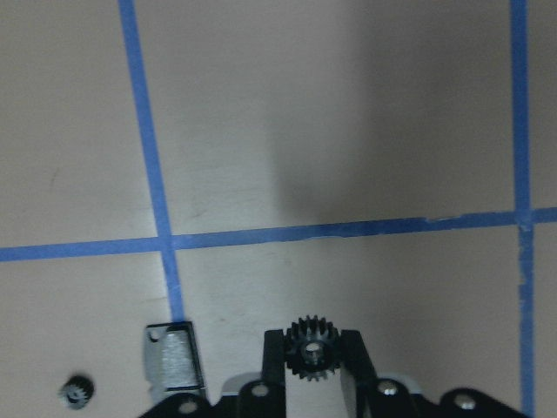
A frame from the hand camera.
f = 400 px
Question: Estimate the distance that separates the point at [521, 149] and the small black toothed bearing gear located at [312, 352]. Report lengths in millimeters. Roughly is fine.
Answer: 202 millimeters.

Question: How far do you reckon the point at [259, 105] is from the point at [434, 158]? Report lengths in millimeters. Roughly is fine.
Answer: 118 millimeters.

Question: Checking: how far is the point at [171, 144] from the point at [501, 360]? Report lengths in millimeters. Roughly is fine.
Answer: 271 millimeters.

Question: Hey, which is nearer the camera, the small black toothed bearing gear located at [312, 352] or the point at [213, 125]?
Answer: The small black toothed bearing gear located at [312, 352].

Question: what is distance of the point at [521, 149] to the camera
Report lengths in millimeters. Roughly is fine.
Answer: 258 millimeters.

